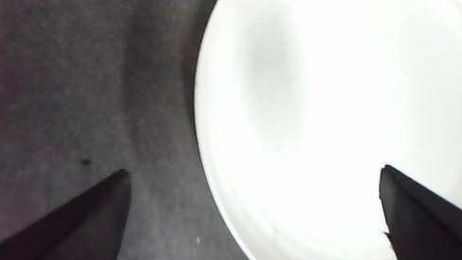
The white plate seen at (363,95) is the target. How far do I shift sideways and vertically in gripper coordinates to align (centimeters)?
5.8 cm right, 2.2 cm down.
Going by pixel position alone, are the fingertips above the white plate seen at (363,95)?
No.
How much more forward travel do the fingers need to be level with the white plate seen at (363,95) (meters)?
0.115 m.
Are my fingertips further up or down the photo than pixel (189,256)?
Up.
